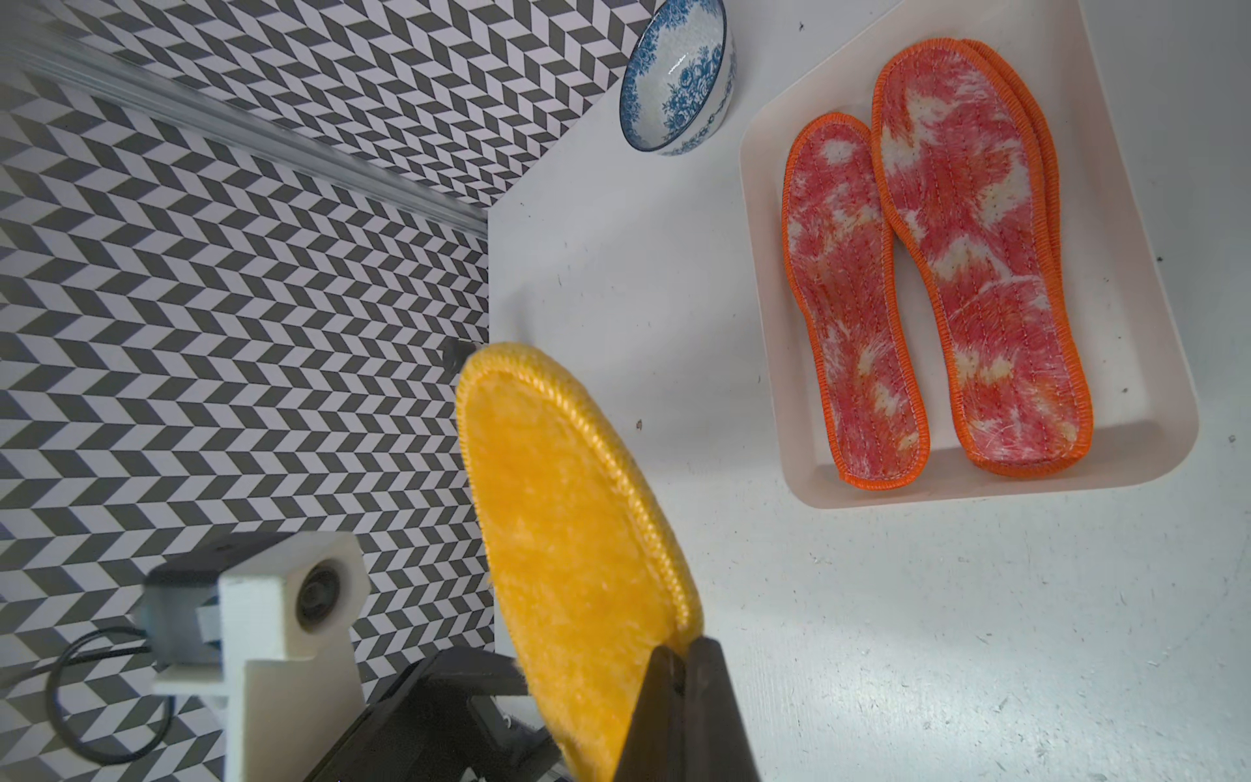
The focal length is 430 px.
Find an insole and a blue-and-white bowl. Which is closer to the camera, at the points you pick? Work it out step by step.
Insole: at (836, 232), depth ≈ 29.9 cm
Blue-and-white bowl: at (679, 72), depth ≈ 40.7 cm
Depths: 29.9 < 40.7
Closer to the camera: insole
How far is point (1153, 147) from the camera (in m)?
0.213
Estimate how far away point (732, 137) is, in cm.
37.9
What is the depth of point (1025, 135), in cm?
23.2
